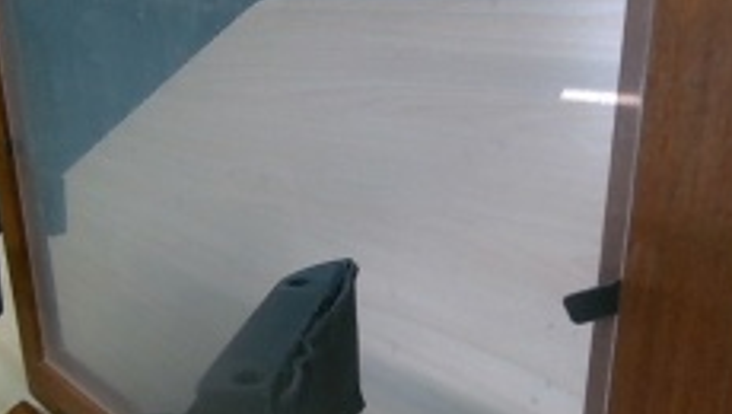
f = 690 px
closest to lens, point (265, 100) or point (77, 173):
point (265, 100)
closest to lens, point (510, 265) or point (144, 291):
point (510, 265)
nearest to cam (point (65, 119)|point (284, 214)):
point (284, 214)
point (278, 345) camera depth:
8 cm
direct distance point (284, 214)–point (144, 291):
8 cm
